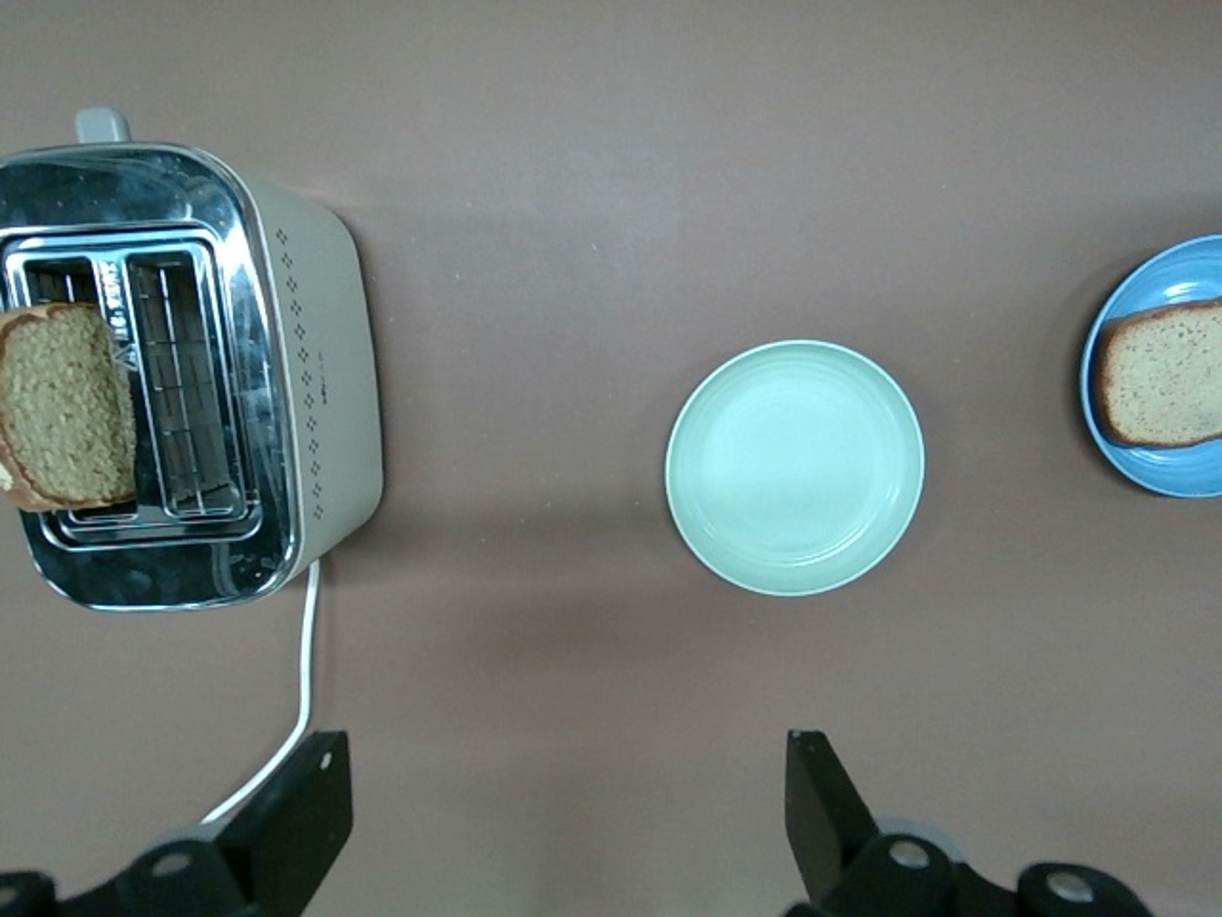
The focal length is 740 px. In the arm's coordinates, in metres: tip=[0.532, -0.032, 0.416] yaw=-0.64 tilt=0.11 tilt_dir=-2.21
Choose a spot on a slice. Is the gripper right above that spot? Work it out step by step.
Slice: pixel (67, 402)
Going straight down, the gripper lands at: (603, 439)
Error right in the image ~ -0.273 m
Error up in the image ~ 0.057 m
Image right, in the arm's axes = (cos(yaw), sin(yaw)) = (cos(-0.64), sin(-0.64)) = (0.802, -0.597)
Image up, in the arm's axes = (-sin(yaw), cos(yaw)) = (0.597, 0.802)
Move = error right * image right + error up * image up = -0.273 * (0.802, -0.597) + 0.057 * (0.597, 0.802) = (-0.185, 0.209) m
Goal = tip + move = (0.532, -0.032) + (-0.185, 0.209) = (0.347, 0.177) m
Distance to move = sqrt((-0.185)**2 + 0.209**2) = 0.279 m
Lined up (within 0.02 m)? 0.279 >= 0.02, so no
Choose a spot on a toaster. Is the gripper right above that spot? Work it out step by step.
Toaster: pixel (327, 383)
Going straight down, the gripper lands at: (603, 439)
Error right in the image ~ -0.167 m
Error up in the image ~ 0.057 m
Image right, in the arm's axes = (cos(yaw), sin(yaw)) = (cos(-0.64), sin(-0.64)) = (0.802, -0.597)
Image up, in the arm's axes = (-sin(yaw), cos(yaw)) = (0.597, 0.802)
Move = error right * image right + error up * image up = -0.167 * (0.802, -0.597) + 0.057 * (0.597, 0.802) = (-0.100, 0.145) m
Goal = tip + move = (0.532, -0.032) + (-0.100, 0.145) = (0.432, 0.113) m
Distance to move = sqrt((-0.100)**2 + 0.145**2) = 0.176 m
Lined up (within 0.02 m)? 0.176 >= 0.02, so no
